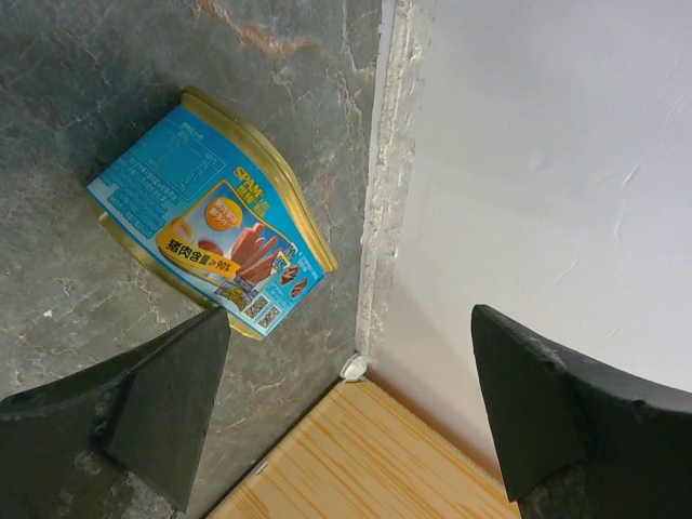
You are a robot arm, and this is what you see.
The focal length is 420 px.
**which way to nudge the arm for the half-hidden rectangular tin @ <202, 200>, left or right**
left

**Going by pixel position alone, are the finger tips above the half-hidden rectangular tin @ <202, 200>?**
no

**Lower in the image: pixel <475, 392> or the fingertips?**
pixel <475, 392>

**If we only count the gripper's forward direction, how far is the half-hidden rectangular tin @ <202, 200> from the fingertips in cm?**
1.2

